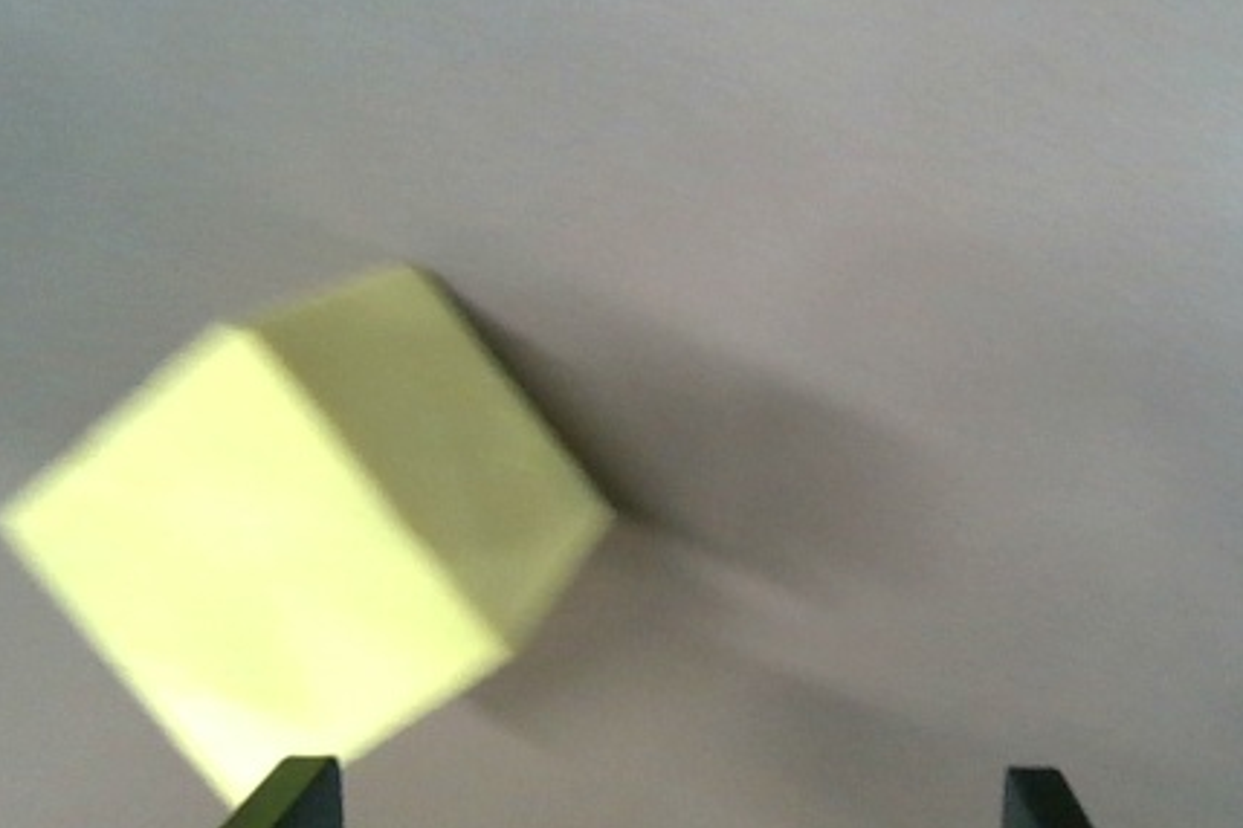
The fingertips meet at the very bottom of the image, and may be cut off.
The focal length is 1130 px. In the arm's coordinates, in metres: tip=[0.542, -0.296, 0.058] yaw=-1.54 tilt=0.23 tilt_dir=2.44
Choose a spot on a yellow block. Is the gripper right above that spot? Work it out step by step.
Yellow block: at (305, 519)
Spot straight below the gripper: (743, 627)
Error right in the picture ≈ -0.058 m
Error up in the picture ≈ 0.043 m
Picture right, in the arm's axes = (cos(yaw), sin(yaw)) = (cos(-1.54), sin(-1.54)) = (0.031, -1.000)
Picture up, in the arm's axes = (-sin(yaw), cos(yaw)) = (1.000, 0.031)
Move = error right × picture right + error up × picture up = -0.058 × (0.031, -1.000) + 0.043 × (1.000, 0.031) = (0.041, 0.059) m
Goal = tip + move = (0.542, -0.296) + (0.041, 0.059) = (0.583, -0.237) m
Length of the move = √(0.041² + 0.059²) = 0.072 m
Lined up (within 0.02 m)? 0.072 ≥ 0.02, so no
